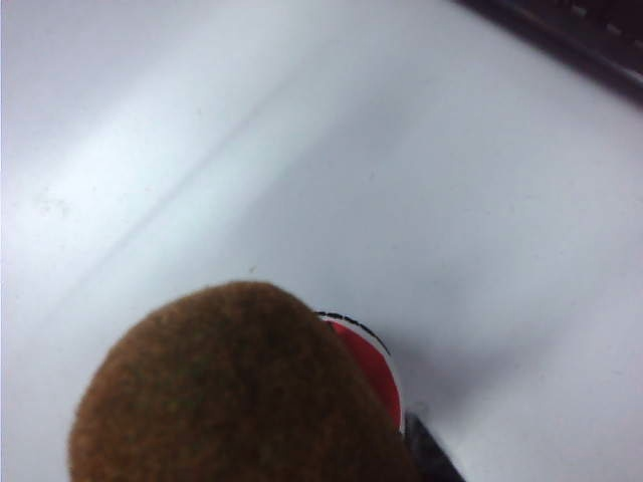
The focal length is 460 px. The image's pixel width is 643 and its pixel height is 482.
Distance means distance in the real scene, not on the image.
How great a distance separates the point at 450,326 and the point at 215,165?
0.12m

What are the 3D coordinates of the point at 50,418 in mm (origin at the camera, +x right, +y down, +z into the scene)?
(-113, 73, 188)

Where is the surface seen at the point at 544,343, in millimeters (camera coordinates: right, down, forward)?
(82, 39, 173)

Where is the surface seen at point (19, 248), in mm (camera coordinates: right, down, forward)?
(-132, 4, 197)

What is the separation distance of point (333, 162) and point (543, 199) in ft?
0.27

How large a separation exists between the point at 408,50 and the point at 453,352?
0.405ft

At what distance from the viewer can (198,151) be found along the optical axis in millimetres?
194

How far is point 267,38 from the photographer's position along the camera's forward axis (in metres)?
0.20

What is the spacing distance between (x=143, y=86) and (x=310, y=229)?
0.10 meters

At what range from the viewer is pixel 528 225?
0.18 metres

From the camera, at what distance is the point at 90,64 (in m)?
0.20

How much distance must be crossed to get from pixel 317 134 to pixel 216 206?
5.2 centimetres

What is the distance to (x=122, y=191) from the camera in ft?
0.64

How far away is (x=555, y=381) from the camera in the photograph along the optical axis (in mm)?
171

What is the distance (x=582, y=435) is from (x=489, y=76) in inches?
5.57

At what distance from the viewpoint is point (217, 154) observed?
7.59 inches

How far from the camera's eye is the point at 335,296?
182 millimetres

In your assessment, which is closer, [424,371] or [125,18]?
[424,371]

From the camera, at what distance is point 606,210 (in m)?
0.17

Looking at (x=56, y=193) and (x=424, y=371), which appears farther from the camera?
(x=56, y=193)
